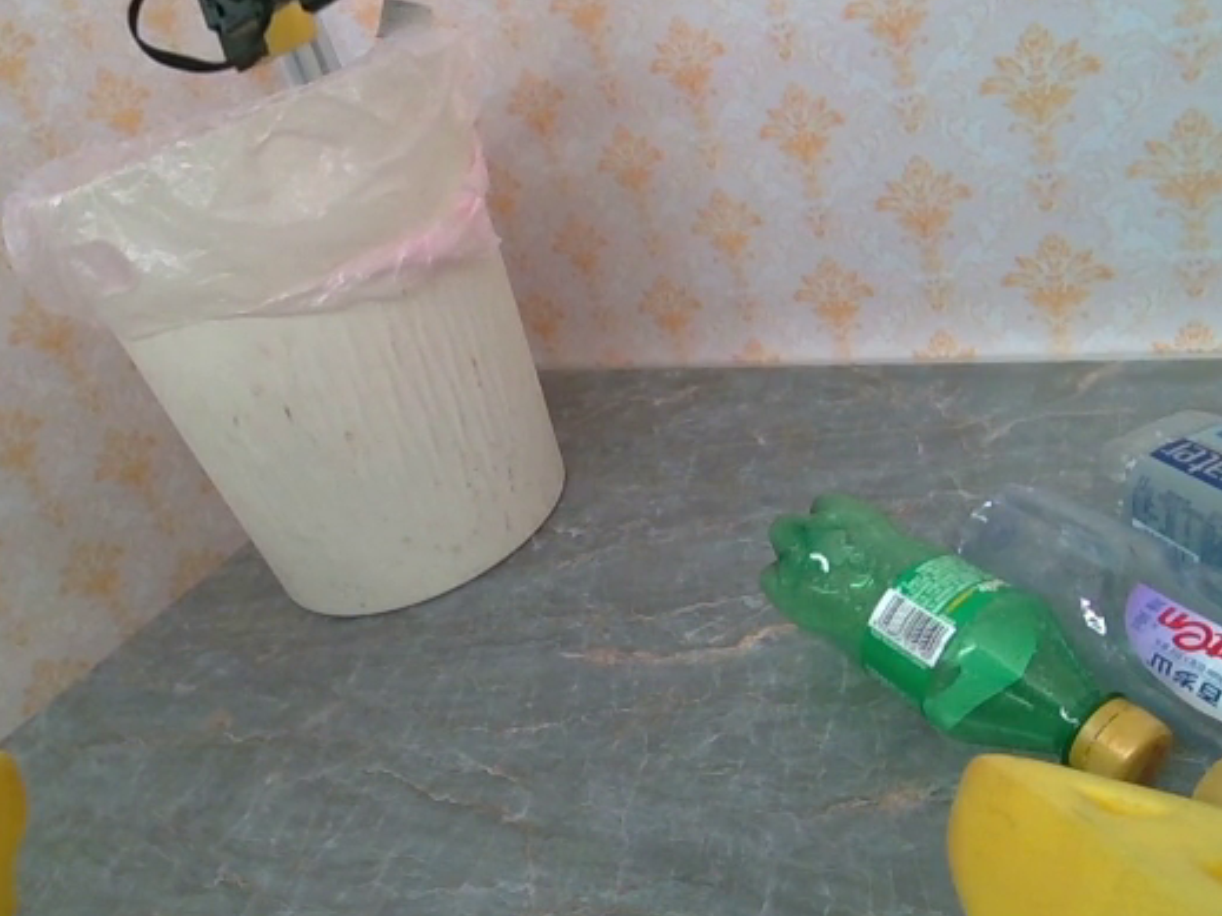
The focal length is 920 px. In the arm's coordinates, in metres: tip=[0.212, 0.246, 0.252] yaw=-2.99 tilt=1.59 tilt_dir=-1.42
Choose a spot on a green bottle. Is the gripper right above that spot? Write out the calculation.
Green bottle: at (938, 639)
Going straight down, the gripper lands: below the picture
Offset right in the picture ≈ 0.106 m
Offset up in the picture ≈ 0.207 m
Picture right, in the arm's axes = (cos(yaw), sin(yaw)) = (cos(-2.99), sin(-2.99)) = (-0.989, -0.151)
Picture up, in the arm's axes = (-sin(yaw), cos(yaw)) = (0.151, -0.989)
Move = offset right * picture right + offset up * picture up = 0.106 * (-0.989, -0.151) + 0.207 * (0.151, -0.989) = (-0.074, -0.221) m
Goal = tip + move = (0.212, 0.246) + (-0.074, -0.221) = (0.138, 0.025) m
Distance to move = sqrt((-0.074)^2 + (-0.221)^2) = 0.233 m
Lined up (within 0.02 m)? 0.233 >= 0.02, so no
